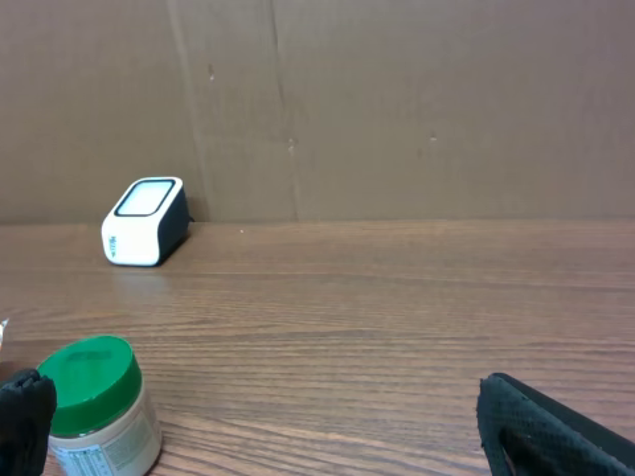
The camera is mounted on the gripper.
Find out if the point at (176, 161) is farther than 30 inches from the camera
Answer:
No.
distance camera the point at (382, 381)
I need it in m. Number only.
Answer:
0.351
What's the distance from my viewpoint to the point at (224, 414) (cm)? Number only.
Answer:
32.9
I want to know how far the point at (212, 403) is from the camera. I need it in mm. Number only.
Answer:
340
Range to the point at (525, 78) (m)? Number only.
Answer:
0.526
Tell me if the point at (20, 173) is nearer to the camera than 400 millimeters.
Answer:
No.
